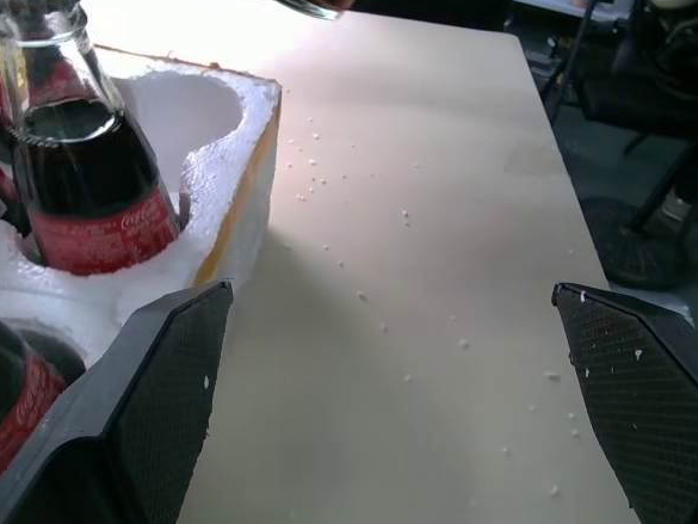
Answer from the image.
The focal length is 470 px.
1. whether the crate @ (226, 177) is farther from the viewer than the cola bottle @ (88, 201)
Yes
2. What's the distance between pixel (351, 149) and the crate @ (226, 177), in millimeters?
It comes to 197 mm.
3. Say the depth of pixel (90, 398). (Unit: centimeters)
Somewhere near 6.0 cm.
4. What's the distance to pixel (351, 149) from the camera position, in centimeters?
Looks like 38.5 cm.
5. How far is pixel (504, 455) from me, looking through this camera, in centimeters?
It's roughly 22.9 cm from the lens.
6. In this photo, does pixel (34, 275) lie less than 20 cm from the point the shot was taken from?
Yes
